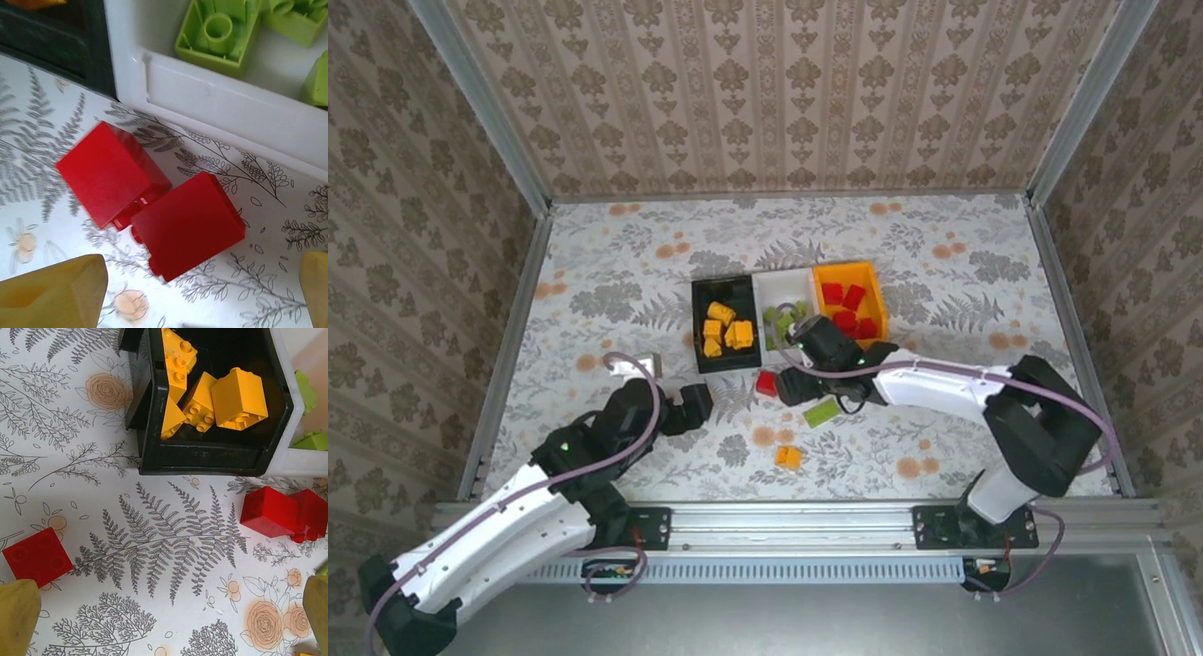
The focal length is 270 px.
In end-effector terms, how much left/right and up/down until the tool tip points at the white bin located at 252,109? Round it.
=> 2 cm right, 5 cm up
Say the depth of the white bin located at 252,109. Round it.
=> 10 cm
